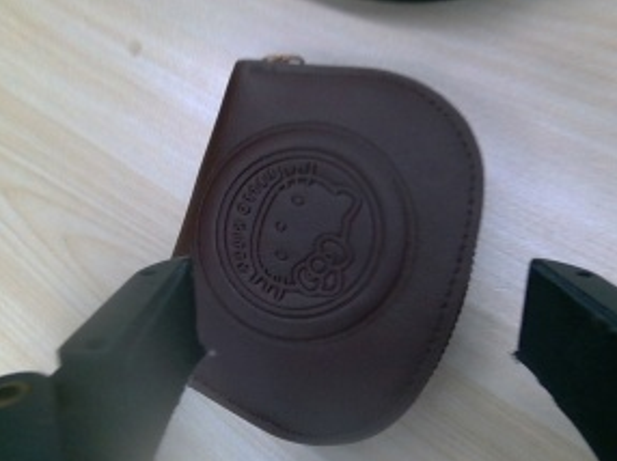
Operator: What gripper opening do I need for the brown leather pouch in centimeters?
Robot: ~8.4 centimeters
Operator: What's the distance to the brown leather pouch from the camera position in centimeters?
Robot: ~13.2 centimeters
